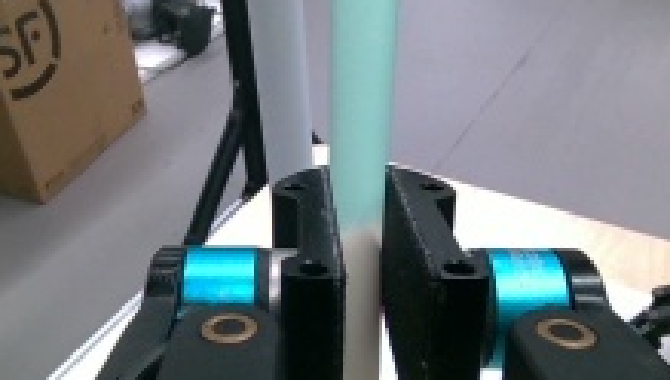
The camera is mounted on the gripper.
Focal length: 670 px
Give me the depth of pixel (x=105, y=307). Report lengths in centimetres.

146 centimetres

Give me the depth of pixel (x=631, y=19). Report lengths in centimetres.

256 centimetres

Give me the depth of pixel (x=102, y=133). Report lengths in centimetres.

196 centimetres

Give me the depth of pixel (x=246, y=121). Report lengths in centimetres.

150 centimetres

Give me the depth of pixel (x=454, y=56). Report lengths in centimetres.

239 centimetres

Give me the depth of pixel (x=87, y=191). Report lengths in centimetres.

182 centimetres

